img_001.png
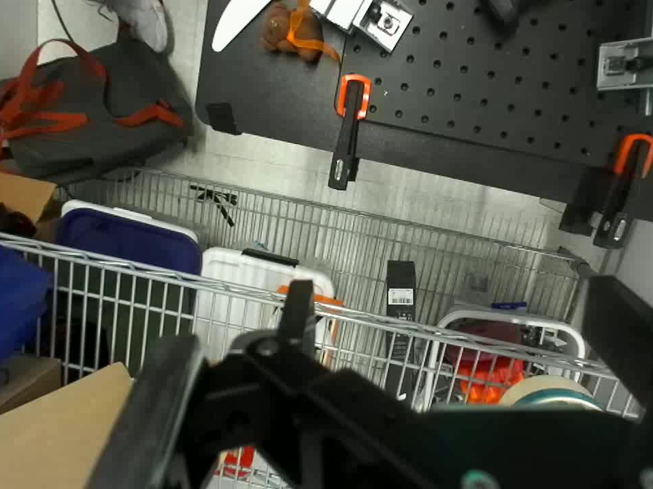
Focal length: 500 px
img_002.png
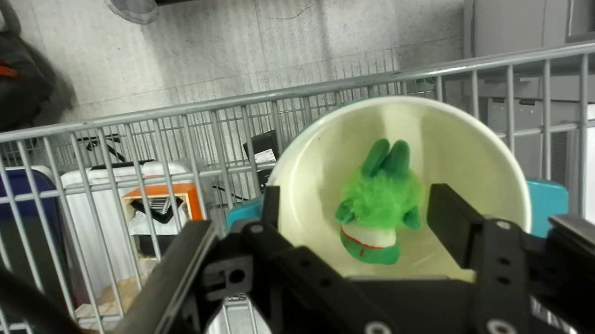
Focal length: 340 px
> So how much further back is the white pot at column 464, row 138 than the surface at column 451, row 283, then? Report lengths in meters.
0.079 m.
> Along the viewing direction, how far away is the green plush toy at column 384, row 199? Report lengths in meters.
0.189 m.
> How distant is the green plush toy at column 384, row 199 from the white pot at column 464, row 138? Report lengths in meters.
0.052 m.
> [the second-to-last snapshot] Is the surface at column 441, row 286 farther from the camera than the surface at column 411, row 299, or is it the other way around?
The surface at column 441, row 286.
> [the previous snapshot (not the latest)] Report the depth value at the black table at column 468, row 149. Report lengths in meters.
0.510 m.
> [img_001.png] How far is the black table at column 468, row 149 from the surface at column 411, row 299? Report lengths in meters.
0.611 m.
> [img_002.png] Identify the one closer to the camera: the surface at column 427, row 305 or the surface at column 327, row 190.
The surface at column 427, row 305.
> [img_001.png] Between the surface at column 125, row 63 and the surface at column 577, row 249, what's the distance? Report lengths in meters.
1.203 m.
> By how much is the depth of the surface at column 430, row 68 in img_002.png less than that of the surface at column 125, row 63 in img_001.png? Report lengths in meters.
0.998 m.
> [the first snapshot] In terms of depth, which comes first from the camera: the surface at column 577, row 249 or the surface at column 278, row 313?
The surface at column 278, row 313.
